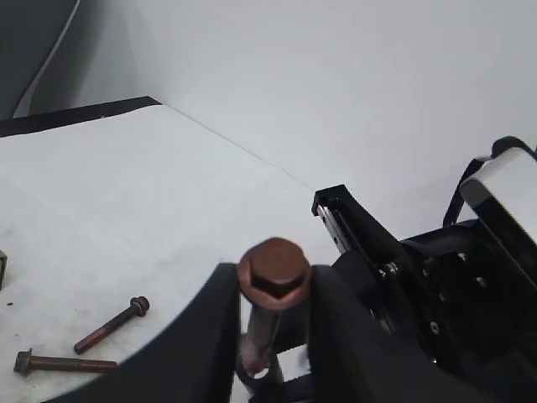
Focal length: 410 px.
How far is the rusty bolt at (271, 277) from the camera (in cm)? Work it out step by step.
Physical size ≈ 1.8 cm
Endpoints: (242, 292), (306, 260)
Apparent size = √((306 − 242)² + (292 − 260)²) = 72 px
Depth = focal length × physical size / apparent size = 410 × 1.8 / 72 = 10.2 cm
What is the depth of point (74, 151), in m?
0.592
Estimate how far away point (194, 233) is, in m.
0.530
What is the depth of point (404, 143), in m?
0.662
